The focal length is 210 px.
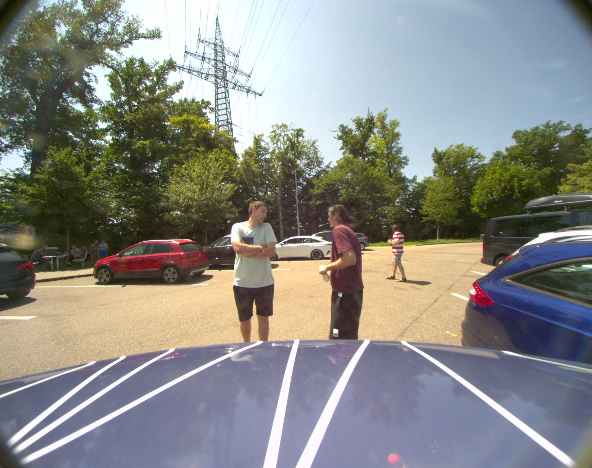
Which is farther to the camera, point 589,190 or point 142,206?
point 142,206

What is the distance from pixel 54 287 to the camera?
25.0 feet

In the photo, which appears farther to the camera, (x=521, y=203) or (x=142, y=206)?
(x=521, y=203)

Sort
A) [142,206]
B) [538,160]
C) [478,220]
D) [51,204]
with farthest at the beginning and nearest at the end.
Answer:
[538,160] → [478,220] → [142,206] → [51,204]

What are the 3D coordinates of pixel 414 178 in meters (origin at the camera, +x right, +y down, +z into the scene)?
(21.63, -10.53, 38.17)

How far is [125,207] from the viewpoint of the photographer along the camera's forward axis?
922 inches

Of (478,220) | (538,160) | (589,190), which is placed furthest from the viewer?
(538,160)

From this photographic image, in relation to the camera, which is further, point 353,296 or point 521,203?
point 521,203

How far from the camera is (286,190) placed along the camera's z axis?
28866mm

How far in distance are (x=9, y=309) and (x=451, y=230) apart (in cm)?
4587

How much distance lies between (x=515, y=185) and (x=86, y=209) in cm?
3860

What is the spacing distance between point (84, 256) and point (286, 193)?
22590 millimetres

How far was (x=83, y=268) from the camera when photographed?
12240 mm

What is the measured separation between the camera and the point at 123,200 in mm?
23178

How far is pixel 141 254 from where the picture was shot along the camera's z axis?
701 centimetres

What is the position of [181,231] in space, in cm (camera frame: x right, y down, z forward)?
(-962, -38, 1730)

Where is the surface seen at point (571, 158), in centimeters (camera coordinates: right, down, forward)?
(5654, -1595, 4292)

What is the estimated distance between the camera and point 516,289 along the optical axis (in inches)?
61.2

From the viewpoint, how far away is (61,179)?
474 inches

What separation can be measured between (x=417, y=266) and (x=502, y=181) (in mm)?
24928

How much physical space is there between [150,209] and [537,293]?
25967 mm

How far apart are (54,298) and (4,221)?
2259 centimetres

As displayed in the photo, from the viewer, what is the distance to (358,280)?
6.40ft
